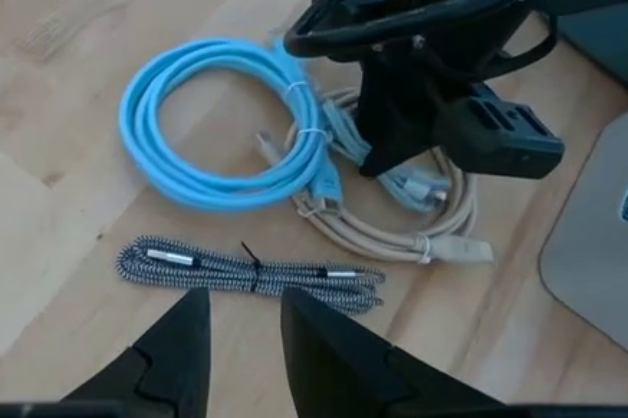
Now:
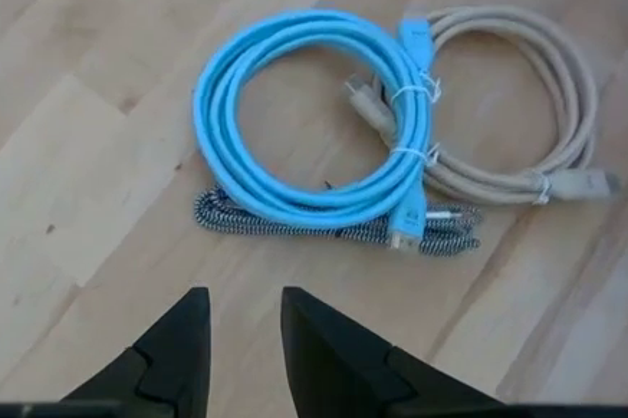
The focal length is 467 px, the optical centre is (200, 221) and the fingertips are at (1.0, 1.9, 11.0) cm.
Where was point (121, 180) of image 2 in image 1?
[43, 249]
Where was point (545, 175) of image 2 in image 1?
[428, 238]
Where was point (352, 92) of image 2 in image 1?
[262, 142]
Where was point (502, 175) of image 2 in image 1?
[391, 234]
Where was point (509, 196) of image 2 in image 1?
[397, 253]
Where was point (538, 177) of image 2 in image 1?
[421, 238]
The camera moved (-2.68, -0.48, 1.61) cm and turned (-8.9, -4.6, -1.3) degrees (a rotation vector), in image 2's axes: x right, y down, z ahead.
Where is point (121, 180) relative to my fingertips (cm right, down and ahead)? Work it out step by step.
In image 1: (43, 249)
Lens distortion: small
Without the rotation = (43, 249) rotated by (8.9, 4.6, 1.3) degrees = (84, 173)
Parallax in x = 84 - 121 = -37 px
Pixels from centre = 84 - 200 = -116 px
Depth = (focal length × move right - pixels from centre × move ahead) / parallax = (467 × (-2.68) - (-116) × 1.61) / (-37) = (-1251.56 - (-186.76)) / (-37) = -1064.8 / (-37) = 28.8 cm
Right of the camera = (x - centre x) × depth / focal length = (121 - 200) × 28.8 / 467 = -4.9 cm
Down from the camera = (y - centre y) × depth / focal length = (180 - 221) × 28.8 / 467 = -2.5 cm
Offset = (right, down, depth) - fingertips = (-4.9, -2.5, 28.8) - (1.0, 1.9, 11.0) = (-5.9, -4.4, 17.8) cm
Between the fingers? no
